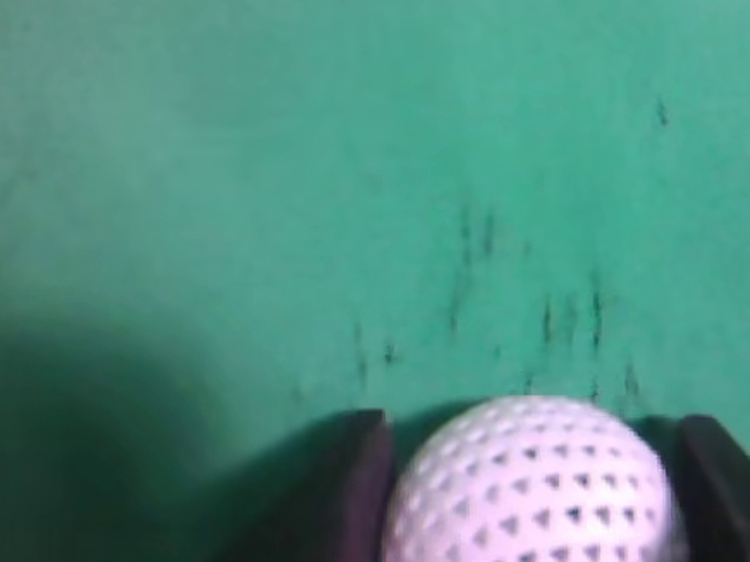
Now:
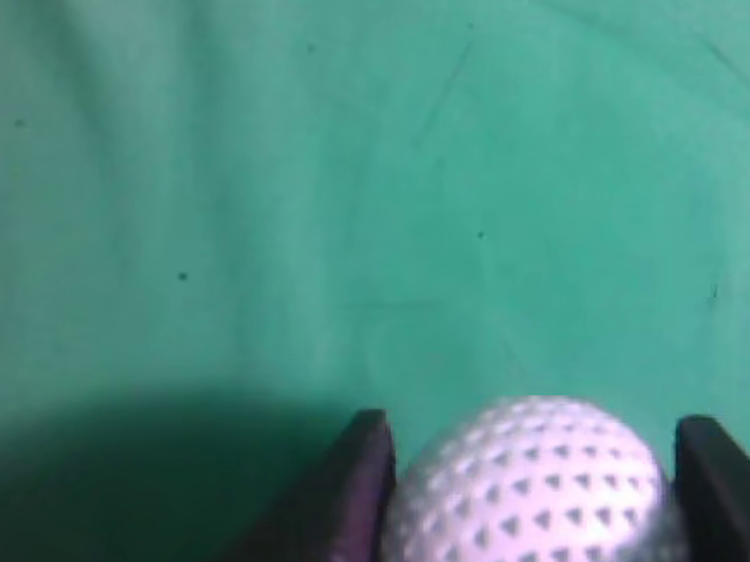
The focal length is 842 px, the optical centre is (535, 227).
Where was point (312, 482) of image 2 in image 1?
on the gripper
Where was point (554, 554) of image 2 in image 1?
moved
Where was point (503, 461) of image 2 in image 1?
moved
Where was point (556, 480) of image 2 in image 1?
moved
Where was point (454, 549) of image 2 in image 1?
moved
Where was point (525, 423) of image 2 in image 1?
moved
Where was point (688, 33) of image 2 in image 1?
out of view
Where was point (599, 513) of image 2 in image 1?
moved
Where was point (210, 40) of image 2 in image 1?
out of view
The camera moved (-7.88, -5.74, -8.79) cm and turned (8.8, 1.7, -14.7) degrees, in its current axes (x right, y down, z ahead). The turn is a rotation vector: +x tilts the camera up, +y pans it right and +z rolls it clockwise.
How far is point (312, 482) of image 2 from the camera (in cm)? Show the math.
Match in image 1: it moves with the camera, so can't triangulate
Depth: about 9.3 cm
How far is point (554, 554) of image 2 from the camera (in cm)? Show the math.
Match in image 1: it moved, so can't triangulate
Depth: about 9.1 cm
